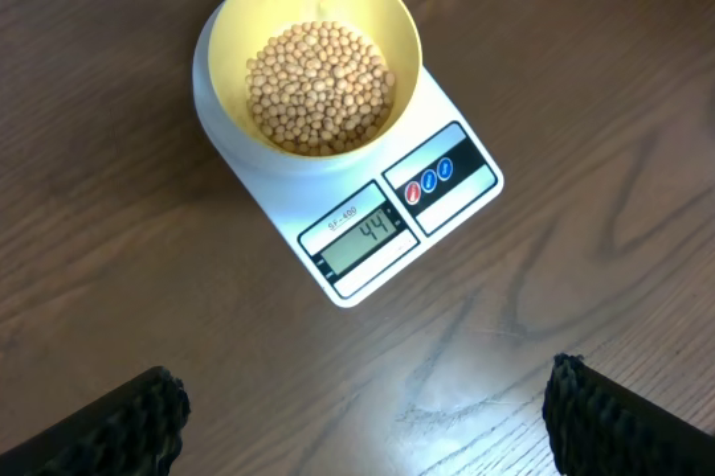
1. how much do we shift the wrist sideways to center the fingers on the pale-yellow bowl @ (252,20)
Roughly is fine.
left by 0.07 m
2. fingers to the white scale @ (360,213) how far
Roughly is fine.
0.21 m
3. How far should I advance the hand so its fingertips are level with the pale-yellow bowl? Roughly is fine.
0.22 m
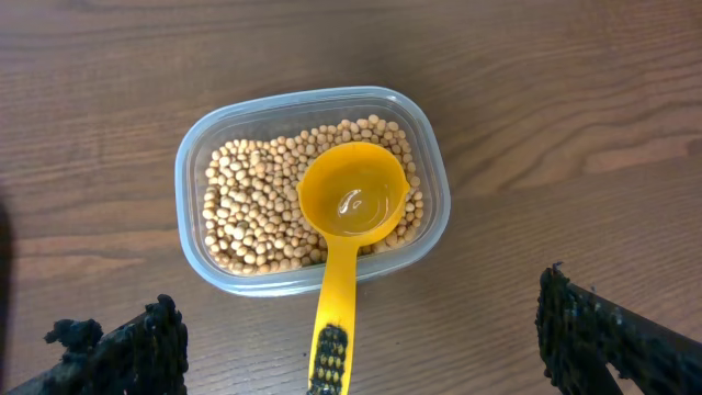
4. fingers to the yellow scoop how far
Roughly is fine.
0.15 m
